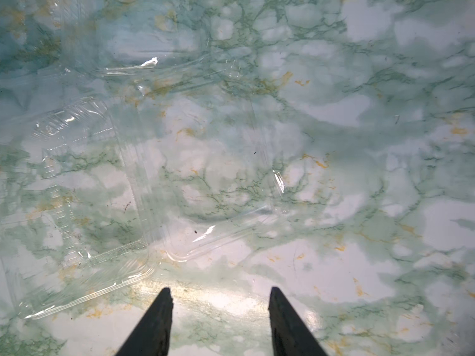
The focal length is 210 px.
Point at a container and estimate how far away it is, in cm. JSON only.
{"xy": [58, 189], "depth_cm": 25.7}
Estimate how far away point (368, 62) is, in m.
0.210
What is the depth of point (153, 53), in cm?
24.3
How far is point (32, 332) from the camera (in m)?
0.257
